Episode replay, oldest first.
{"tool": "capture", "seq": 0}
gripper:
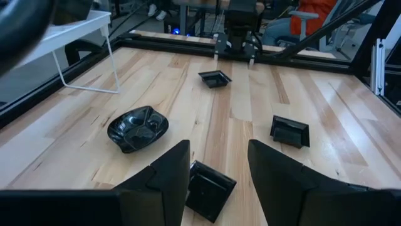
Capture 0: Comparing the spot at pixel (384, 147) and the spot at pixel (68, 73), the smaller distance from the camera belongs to the spot at pixel (384, 147).
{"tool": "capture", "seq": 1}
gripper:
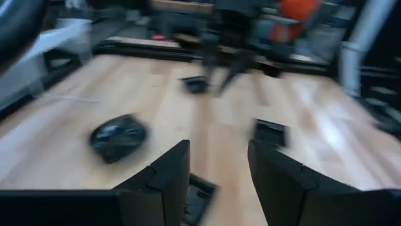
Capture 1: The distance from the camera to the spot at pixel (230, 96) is 18.9in.
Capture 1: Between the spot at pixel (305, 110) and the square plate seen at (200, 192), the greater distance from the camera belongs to the spot at pixel (305, 110).
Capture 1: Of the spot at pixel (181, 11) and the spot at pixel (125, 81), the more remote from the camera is the spot at pixel (181, 11).
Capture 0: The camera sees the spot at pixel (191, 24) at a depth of 88.9in.
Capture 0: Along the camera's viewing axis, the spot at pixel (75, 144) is 12.2in out.
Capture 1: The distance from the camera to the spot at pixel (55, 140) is 12.7in.
